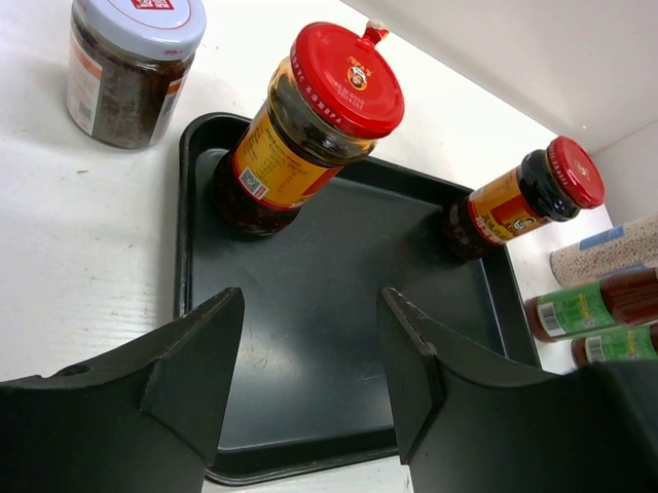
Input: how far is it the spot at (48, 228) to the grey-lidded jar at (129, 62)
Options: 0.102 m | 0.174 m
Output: 0.102 m
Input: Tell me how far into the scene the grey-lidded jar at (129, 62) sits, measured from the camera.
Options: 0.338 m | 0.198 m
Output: 0.198 m
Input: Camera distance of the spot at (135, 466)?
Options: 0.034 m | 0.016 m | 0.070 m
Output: 0.070 m
